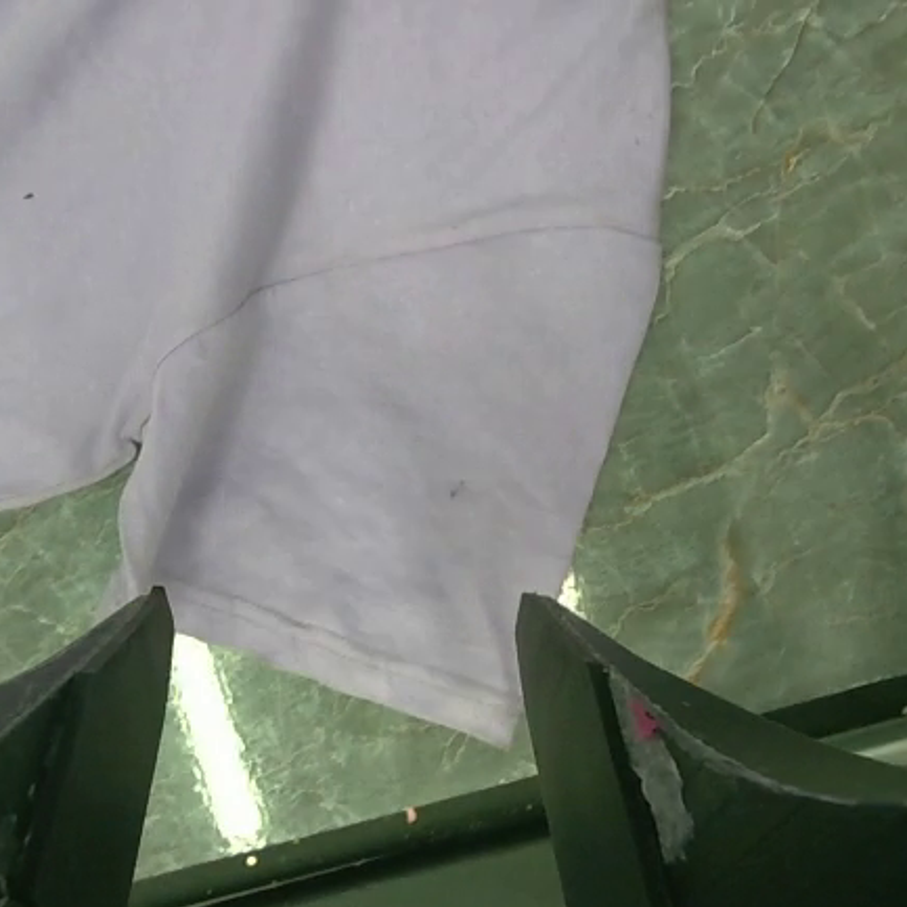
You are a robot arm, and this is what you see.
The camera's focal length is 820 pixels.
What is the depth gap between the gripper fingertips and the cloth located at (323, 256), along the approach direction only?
18.7 centimetres.
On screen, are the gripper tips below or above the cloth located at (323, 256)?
Below.
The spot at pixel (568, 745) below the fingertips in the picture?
Yes.
